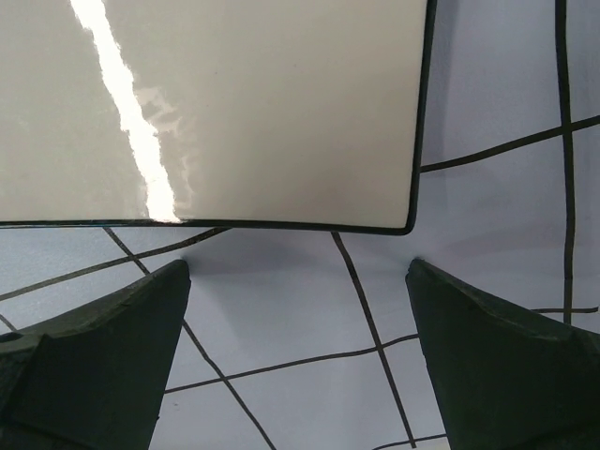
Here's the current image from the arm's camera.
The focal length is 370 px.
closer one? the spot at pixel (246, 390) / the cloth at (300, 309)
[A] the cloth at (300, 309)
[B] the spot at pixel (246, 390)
A
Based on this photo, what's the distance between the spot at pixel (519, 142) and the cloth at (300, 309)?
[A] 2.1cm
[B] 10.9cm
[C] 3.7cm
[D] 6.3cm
B
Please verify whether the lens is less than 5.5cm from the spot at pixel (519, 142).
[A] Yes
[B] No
B
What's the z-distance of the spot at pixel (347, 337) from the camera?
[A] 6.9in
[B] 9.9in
A
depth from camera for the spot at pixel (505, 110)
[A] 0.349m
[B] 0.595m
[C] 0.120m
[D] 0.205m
C
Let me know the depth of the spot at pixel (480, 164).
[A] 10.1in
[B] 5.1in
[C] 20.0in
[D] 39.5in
B
